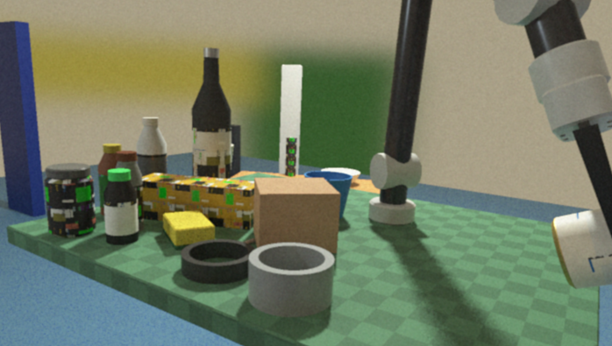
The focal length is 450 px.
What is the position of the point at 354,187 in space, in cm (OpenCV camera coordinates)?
(23.6, 6.9, 218.2)

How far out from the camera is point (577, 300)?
0.537 meters

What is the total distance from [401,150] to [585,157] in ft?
1.296

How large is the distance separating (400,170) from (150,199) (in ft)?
1.433

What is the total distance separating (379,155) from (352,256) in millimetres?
231

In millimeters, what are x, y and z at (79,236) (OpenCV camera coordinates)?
(-344, 96, 681)

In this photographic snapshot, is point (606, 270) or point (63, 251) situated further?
point (63, 251)

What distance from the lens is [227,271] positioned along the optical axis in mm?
539

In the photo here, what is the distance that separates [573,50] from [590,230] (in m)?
0.176

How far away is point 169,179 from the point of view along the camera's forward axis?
2.583 feet

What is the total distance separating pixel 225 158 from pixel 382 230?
13.36 inches

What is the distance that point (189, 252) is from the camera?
1.908ft

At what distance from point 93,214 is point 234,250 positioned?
24.8 cm

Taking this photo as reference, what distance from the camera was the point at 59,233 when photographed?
668mm

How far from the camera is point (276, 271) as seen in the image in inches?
18.40

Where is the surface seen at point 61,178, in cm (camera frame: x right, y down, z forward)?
(-35.5, 0.8, 65.5)

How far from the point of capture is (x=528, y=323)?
476mm

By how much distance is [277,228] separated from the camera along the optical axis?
0.634 m

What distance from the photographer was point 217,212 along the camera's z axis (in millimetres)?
751
